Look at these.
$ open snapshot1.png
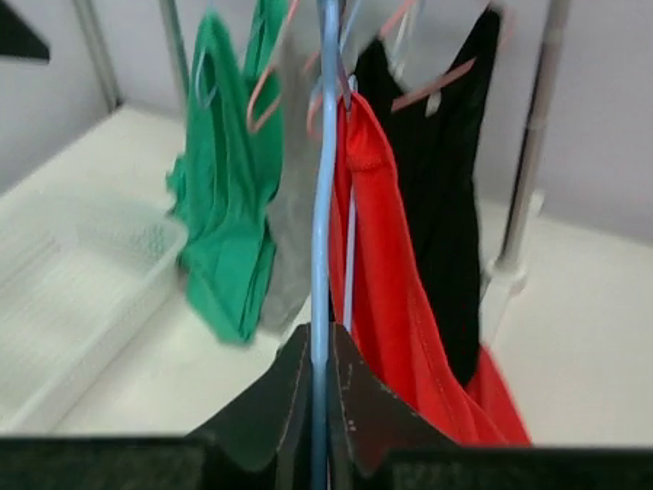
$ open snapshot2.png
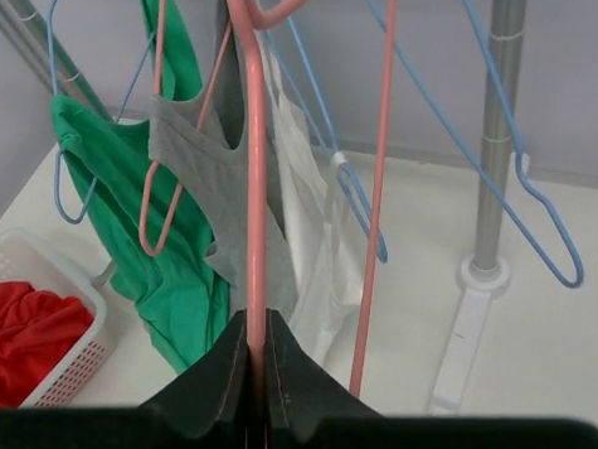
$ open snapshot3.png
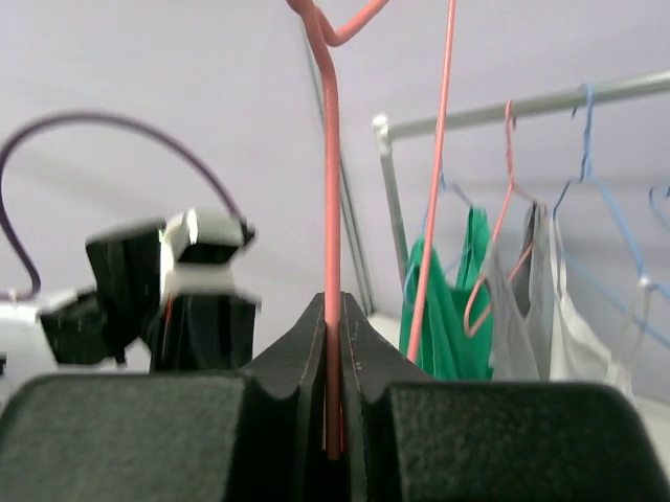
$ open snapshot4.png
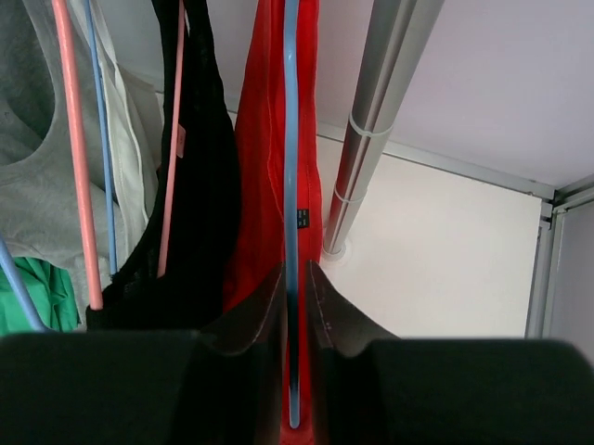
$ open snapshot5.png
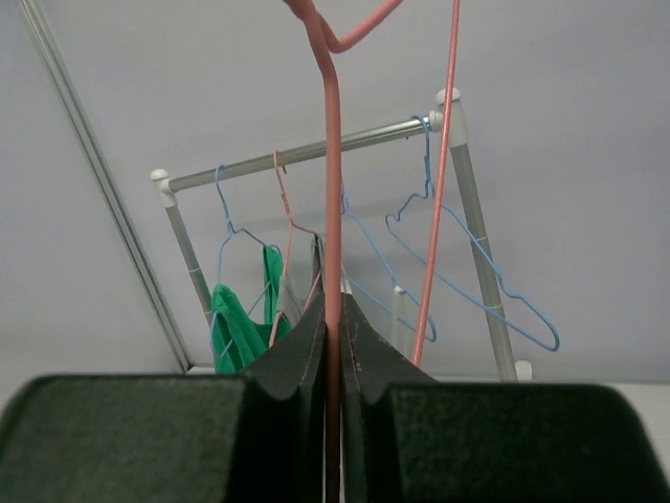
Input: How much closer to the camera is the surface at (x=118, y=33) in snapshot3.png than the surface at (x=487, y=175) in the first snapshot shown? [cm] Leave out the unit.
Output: 21
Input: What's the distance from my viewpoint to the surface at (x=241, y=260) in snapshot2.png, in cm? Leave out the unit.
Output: 53
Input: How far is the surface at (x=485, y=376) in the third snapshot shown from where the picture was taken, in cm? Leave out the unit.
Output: 60
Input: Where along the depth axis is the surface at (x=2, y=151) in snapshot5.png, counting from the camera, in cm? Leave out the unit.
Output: 79
